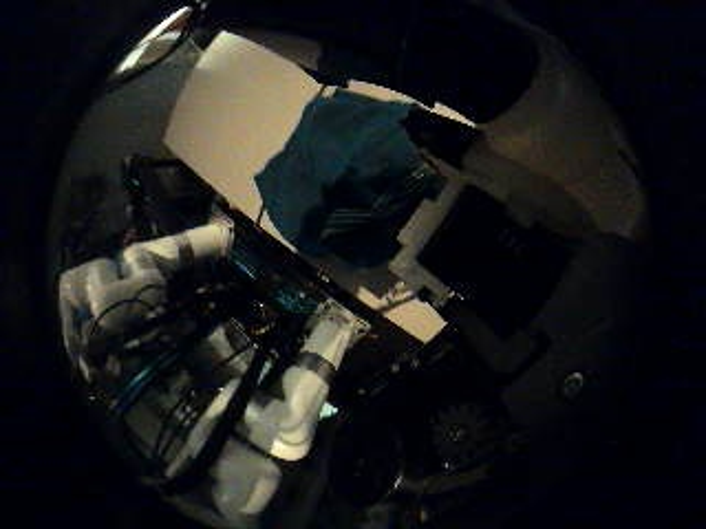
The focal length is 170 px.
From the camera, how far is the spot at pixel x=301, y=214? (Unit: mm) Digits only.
286
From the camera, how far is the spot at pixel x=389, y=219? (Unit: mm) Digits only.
217
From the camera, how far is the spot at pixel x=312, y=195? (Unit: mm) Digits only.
267
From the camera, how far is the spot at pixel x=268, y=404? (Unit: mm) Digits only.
212
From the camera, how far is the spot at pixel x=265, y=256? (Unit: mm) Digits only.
437
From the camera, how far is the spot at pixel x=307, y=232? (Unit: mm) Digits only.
291
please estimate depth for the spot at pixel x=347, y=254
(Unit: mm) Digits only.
243
